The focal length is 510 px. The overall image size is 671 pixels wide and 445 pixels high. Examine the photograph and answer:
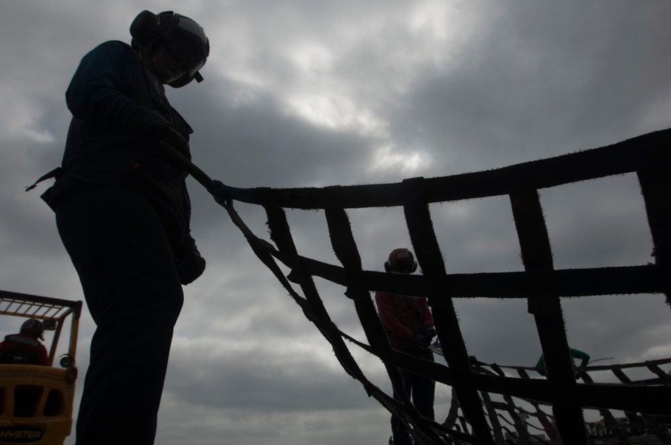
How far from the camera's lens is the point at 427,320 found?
5.44 metres

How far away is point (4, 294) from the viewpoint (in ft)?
23.9

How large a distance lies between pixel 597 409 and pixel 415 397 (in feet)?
12.7

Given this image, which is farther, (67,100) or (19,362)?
(19,362)

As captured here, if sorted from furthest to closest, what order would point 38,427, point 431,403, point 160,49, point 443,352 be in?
point 38,427 → point 431,403 → point 160,49 → point 443,352

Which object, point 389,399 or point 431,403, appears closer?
point 389,399

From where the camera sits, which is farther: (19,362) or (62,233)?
(19,362)

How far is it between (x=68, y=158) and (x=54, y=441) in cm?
550

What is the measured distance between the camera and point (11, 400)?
19.7 ft

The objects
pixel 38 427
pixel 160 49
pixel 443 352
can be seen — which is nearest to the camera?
pixel 443 352

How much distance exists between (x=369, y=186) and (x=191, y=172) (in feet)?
3.14

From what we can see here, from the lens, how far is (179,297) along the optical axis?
175 centimetres

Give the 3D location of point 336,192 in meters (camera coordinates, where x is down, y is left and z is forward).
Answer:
(-0.09, 0.00, 1.54)

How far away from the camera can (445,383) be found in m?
1.49

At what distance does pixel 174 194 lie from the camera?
6.80ft

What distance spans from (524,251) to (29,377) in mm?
6753

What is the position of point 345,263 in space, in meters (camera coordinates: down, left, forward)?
(0.12, -0.03, 1.54)

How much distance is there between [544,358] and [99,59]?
199 centimetres

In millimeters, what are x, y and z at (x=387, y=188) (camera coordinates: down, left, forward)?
(-94, -144, 1419)

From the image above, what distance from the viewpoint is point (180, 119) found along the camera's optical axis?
102 inches

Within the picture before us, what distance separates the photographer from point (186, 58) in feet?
8.63

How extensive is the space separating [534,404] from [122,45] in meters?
4.58

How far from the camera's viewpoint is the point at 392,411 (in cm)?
207
